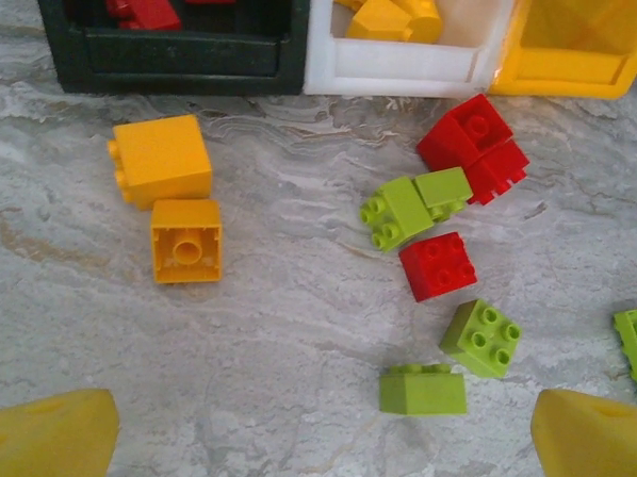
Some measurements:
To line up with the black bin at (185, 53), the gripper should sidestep left.
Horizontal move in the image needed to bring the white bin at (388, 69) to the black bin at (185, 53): left.
